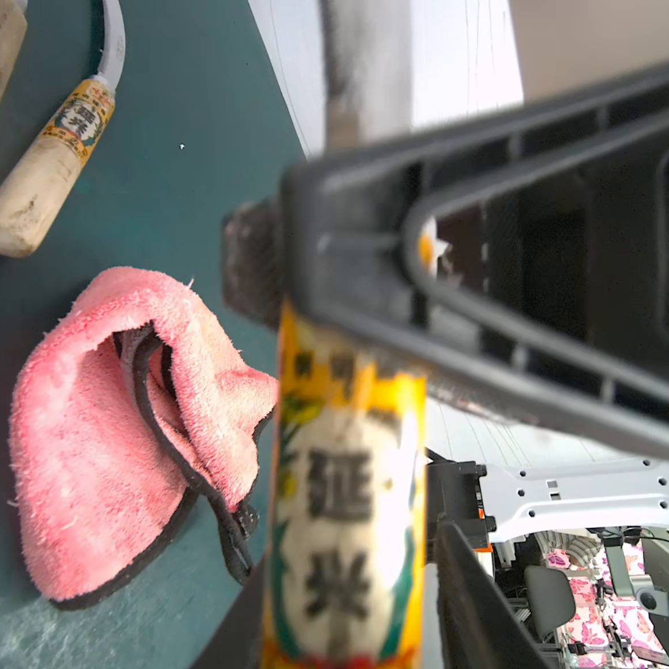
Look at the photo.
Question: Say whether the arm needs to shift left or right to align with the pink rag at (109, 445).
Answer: left

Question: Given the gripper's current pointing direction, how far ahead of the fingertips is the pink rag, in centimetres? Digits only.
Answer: 8.0

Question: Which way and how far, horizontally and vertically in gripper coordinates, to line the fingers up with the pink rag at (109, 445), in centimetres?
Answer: 12.5 to the left, then 4.0 down

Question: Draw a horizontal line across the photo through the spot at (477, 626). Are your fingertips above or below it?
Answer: above

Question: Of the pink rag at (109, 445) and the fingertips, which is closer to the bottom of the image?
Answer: the fingertips

